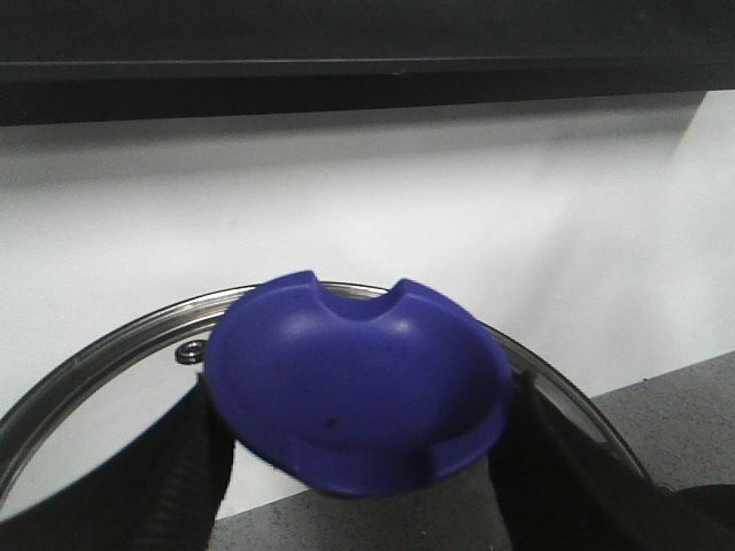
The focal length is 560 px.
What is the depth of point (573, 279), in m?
0.462
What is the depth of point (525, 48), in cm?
27.9
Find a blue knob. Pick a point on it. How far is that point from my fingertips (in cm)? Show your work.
Where the fingertips would meet: at (366, 413), depth ≈ 11.6 cm
Blue knob: at (371, 396), depth ≈ 11.6 cm
Ahead = object depth - fingertip depth = 11.6 - 11.6 = 0.0 cm
Right of the fingertips ≈ 0.1 cm
Down from the fingertips ≈ -0.3 cm
Total distance = sqrt(ahead^2 + right^2 + down^2) = sqrt(0.0^2 + 0.1^2 + (-0.3)^2) = 0.3 cm
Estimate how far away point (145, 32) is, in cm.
21.2
